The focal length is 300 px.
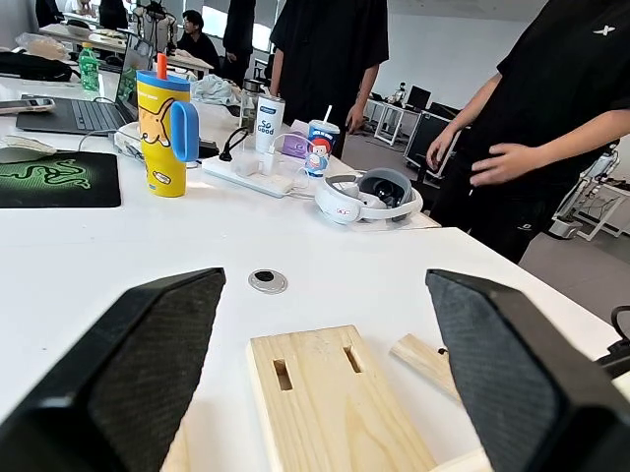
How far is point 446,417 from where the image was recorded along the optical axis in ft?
1.012

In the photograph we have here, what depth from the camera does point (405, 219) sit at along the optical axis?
73.4 centimetres

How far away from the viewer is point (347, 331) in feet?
1.118

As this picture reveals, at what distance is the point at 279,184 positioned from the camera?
0.679 metres

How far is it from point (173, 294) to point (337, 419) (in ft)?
0.759

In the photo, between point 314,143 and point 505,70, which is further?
point 505,70

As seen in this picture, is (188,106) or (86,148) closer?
(188,106)

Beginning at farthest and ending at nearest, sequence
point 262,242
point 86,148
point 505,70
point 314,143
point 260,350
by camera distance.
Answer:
1. point 505,70
2. point 314,143
3. point 86,148
4. point 262,242
5. point 260,350

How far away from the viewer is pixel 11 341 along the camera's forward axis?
260 mm

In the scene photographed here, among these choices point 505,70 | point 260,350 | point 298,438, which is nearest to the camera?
point 298,438

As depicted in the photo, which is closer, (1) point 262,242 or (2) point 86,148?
(1) point 262,242

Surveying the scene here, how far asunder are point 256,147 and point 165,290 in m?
0.732

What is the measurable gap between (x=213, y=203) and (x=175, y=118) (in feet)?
0.498

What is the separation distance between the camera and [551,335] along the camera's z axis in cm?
5.7

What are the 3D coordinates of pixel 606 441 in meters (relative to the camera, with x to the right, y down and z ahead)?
(0.043, 0.027, 0.043)

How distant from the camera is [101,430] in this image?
4.9 centimetres

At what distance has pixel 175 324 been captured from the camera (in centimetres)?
7.1

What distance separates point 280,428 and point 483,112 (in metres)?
1.187

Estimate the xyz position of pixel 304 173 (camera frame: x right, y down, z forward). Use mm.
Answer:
(-46, -231, 817)

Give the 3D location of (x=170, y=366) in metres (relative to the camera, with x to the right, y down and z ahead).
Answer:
(-0.035, 0.025, 0.068)

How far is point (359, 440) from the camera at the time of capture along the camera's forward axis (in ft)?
0.805

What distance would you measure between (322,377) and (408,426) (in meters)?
0.087

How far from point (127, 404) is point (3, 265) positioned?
0.412m
